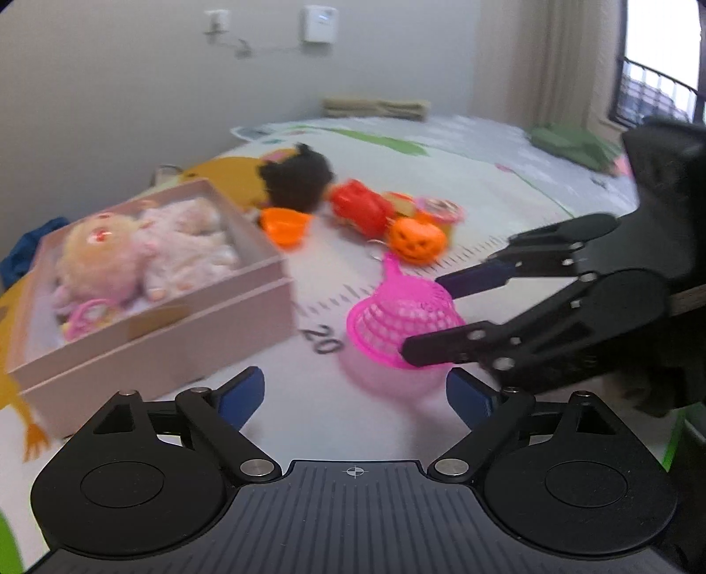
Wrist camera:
Estimate how far from the lens the surface at [553, 189] is. Round it. Use a full sentence. Answer: The camera sees the surface at [553, 189] at a depth of 62 centimetres.
Estimate how far from the lens the surface at [364, 234] is. Round it. Use a full sentence. Answer: The camera sees the surface at [364, 234] at a depth of 34 centimetres.
Estimate how far from the lens the surface at [200, 218] is. Round it. Use a full sentence. Answer: The camera sees the surface at [200, 218] at a depth of 27 centimetres.
Estimate how far from the lens the surface at [410, 225] is. Round it. Use a full sentence. Answer: The camera sees the surface at [410, 225] at a depth of 31 centimetres.
Estimate how far from the lens the surface at [222, 208] is. Round it. Use a full sentence. Answer: The camera sees the surface at [222, 208] at a depth of 29 centimetres.
Estimate how far from the lens the surface at [249, 102] is. Round it. Use a full sentence. Answer: The camera sees the surface at [249, 102] at a depth of 102 centimetres.
